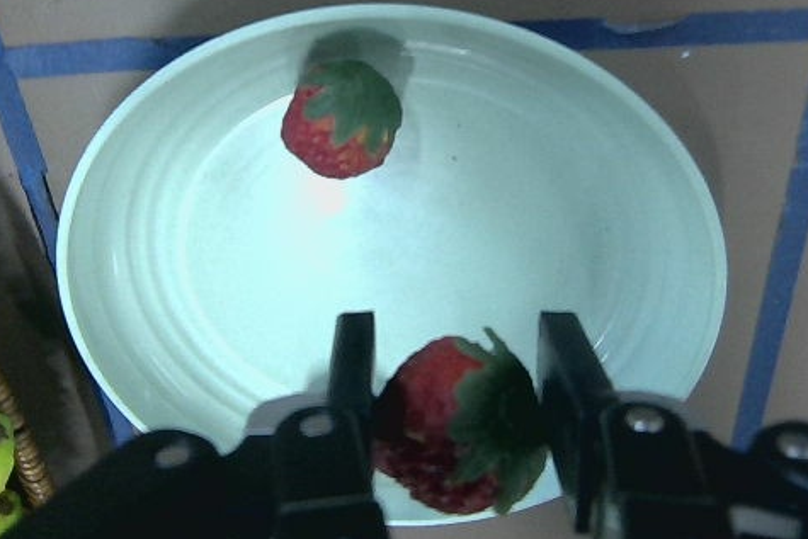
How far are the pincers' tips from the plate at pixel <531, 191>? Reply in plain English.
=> 86 mm away.
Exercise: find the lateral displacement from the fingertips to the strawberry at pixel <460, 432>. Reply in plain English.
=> Approximately 1 mm left.
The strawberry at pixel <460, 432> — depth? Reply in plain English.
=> 136 mm, roughly.
